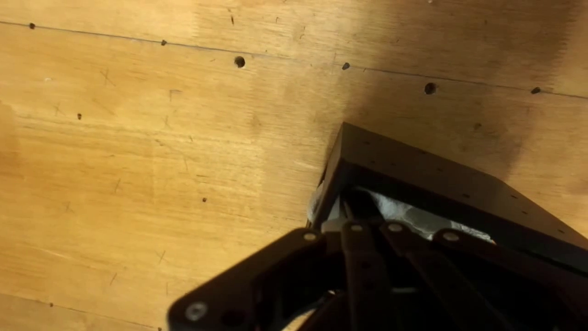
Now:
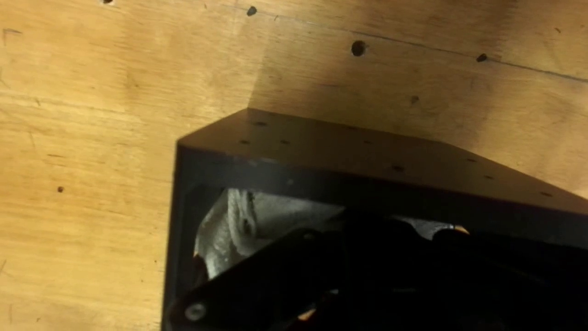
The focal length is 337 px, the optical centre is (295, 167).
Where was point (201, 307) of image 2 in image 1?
on the gripper
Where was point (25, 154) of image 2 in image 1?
[181, 175]
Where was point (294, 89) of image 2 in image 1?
[378, 122]
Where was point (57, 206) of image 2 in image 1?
[201, 211]
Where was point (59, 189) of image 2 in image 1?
[204, 200]
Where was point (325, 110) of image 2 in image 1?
[403, 137]
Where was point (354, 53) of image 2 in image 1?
[427, 92]
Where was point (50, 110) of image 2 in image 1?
[199, 144]
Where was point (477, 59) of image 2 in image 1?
[532, 91]
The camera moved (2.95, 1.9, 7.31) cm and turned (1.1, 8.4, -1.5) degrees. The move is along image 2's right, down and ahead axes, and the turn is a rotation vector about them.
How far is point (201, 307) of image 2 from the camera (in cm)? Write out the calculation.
In image 1: it moves with the camera, so can't triangulate
Depth: about 8.6 cm
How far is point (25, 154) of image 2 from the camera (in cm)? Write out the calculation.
In image 1: (181, 175)
Lens distortion: small
With the camera's turn undone = (181, 175) rotated by (-1.1, -8.4, 1.5) degrees = (122, 178)
Disparity in x = 122 - 25 = 97 px
Pixels from centre = 122 - 295 = -173 px
Depth = (focal length * move right - pixels from centre * move ahead) / disparity = (337 * 2.95 - (-173) * 7.31) / 97 = (994.15 - (-1264.63)) / 97 = 2258.78 / 97 = 23.3 cm
